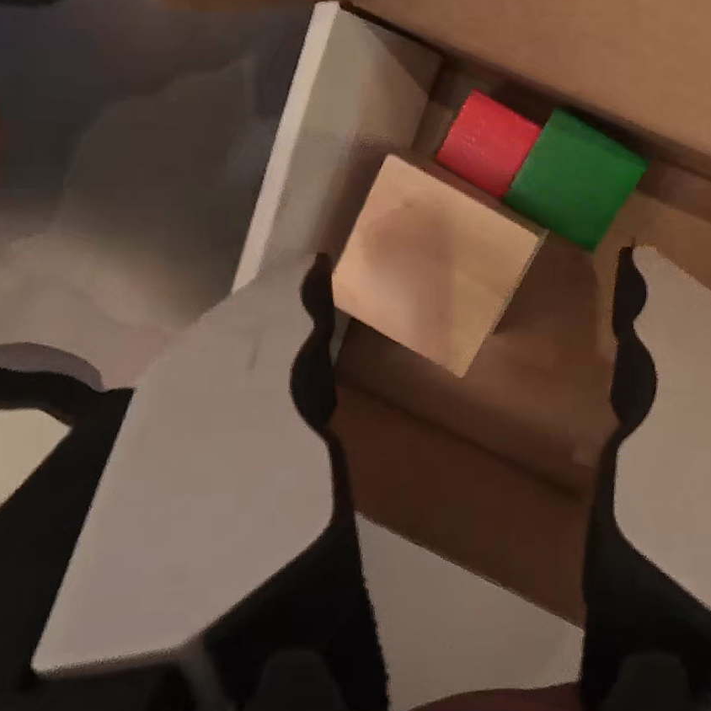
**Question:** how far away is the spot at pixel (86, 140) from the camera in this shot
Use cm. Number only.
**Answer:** 22.3

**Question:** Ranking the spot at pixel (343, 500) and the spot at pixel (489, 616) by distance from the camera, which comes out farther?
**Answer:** spot at pixel (489, 616)

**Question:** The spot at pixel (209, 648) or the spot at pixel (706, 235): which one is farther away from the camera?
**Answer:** spot at pixel (706, 235)

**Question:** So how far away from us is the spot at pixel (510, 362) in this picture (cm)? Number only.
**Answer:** 19.2

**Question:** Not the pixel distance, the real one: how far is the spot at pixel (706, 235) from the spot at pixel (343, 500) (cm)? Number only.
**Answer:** 13.3

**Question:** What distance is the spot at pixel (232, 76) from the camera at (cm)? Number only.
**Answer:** 20.0

